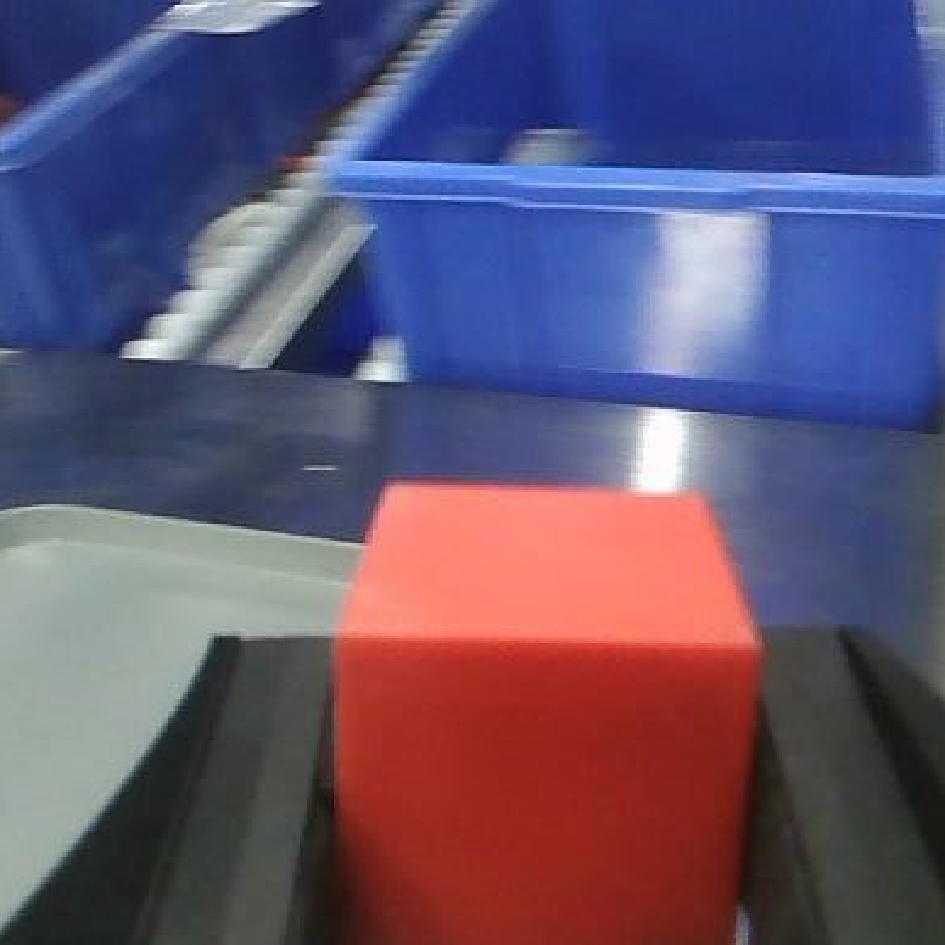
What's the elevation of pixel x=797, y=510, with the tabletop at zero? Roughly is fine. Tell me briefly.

Pixel x=797, y=510 is 0 cm above the tabletop.

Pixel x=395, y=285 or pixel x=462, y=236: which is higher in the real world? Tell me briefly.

Of pixel x=395, y=285 and pixel x=462, y=236, pixel x=462, y=236 is higher.

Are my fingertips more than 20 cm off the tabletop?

yes

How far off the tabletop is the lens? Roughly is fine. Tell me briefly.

The lens's height over the tabletop is 33 cm.

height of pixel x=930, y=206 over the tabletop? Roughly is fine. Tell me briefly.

Relative to the tabletop, the height of pixel x=930, y=206 is 13 cm.

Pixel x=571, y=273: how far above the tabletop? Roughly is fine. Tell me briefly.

Pixel x=571, y=273 is 8 cm above the tabletop.

